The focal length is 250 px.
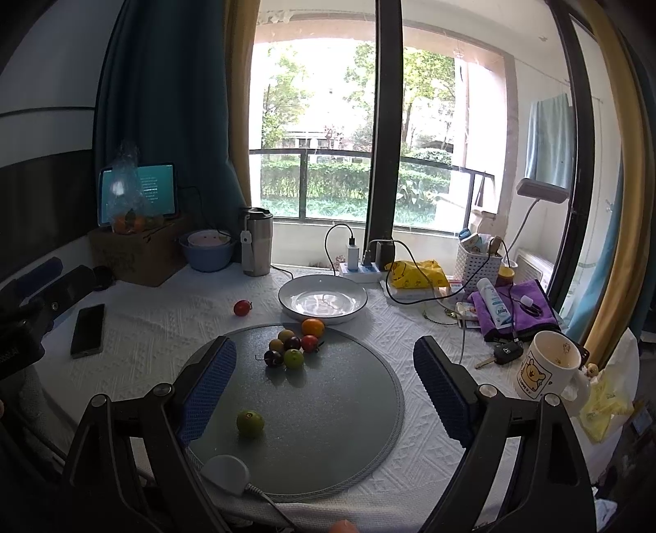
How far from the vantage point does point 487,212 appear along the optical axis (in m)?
1.873

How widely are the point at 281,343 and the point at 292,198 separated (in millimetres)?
1908

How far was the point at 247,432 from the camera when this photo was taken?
0.730 ft

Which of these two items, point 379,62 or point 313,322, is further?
point 379,62

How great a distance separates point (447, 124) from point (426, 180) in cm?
57.1

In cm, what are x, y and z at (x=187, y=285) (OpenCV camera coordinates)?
(-33.1, 4.3, 54.9)

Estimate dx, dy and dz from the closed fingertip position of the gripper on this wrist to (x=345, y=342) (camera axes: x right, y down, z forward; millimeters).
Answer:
(34, 89, 279)

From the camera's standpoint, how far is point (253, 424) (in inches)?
8.86

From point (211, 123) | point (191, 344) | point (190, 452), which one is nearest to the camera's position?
point (190, 452)

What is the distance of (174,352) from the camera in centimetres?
34.6

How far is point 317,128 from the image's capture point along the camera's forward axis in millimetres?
1674

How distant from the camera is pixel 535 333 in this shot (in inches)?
13.77

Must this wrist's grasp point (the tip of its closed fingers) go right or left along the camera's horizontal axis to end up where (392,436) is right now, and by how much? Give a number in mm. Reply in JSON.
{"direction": "right", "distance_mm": 80}

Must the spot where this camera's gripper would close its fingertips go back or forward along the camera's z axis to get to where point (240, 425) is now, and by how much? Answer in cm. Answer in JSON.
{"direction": "forward", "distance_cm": 9.6}

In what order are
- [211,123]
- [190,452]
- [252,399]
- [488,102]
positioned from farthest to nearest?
[488,102], [211,123], [252,399], [190,452]

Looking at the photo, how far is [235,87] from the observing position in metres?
0.462

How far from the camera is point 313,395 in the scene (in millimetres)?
303

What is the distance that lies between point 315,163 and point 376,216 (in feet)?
4.872

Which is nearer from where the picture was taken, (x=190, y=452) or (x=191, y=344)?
(x=190, y=452)

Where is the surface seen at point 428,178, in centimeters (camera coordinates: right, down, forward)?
(90.8, -78.1, 196.9)

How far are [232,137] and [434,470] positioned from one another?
2.382 ft

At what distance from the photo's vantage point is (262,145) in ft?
6.248

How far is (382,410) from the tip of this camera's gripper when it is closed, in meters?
0.220

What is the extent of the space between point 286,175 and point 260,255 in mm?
1636

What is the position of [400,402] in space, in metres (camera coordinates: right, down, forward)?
(0.101, 0.178, 0.288)

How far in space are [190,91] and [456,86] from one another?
2.198 m

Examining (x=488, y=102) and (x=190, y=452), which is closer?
(x=190, y=452)
